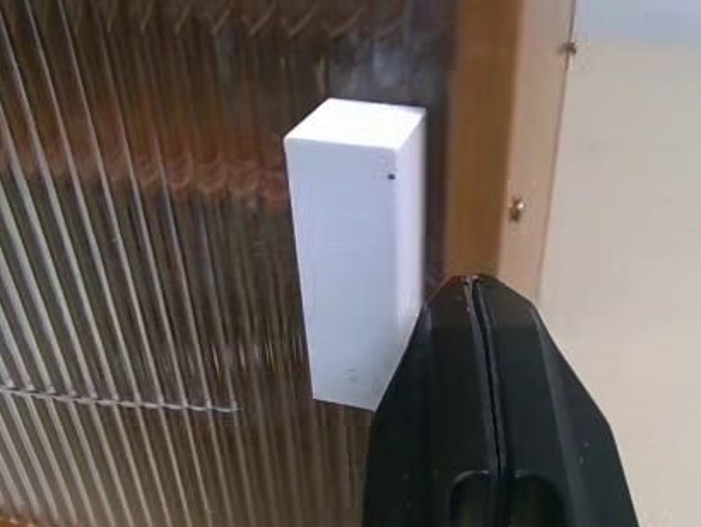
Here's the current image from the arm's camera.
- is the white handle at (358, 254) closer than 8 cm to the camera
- No
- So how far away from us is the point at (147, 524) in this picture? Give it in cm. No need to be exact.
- 20 cm
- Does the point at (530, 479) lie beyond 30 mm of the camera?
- Yes
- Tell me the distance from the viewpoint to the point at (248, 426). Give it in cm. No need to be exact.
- 15 cm
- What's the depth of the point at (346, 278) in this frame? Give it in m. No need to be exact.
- 0.10 m
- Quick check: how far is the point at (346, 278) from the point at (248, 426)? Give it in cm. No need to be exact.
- 6 cm
